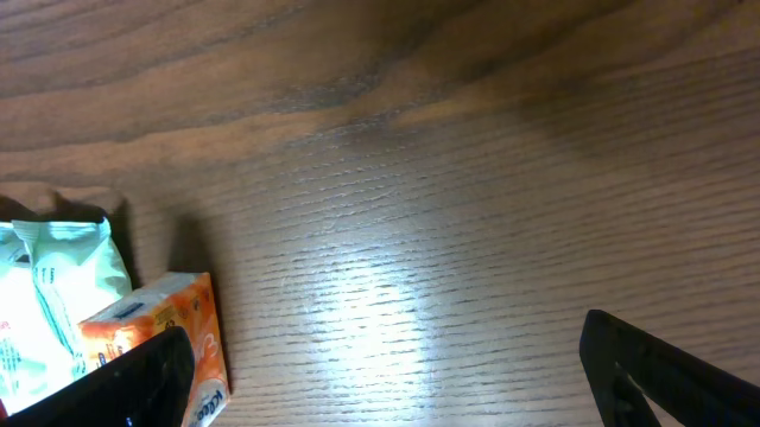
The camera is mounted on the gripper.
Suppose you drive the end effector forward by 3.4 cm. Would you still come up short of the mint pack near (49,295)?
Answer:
Yes.
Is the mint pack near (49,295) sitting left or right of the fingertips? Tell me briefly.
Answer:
The mint pack near (49,295)? left.
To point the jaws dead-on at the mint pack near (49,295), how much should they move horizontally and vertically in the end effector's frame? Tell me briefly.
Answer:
Go 15.0 cm to the left and 3.6 cm down.
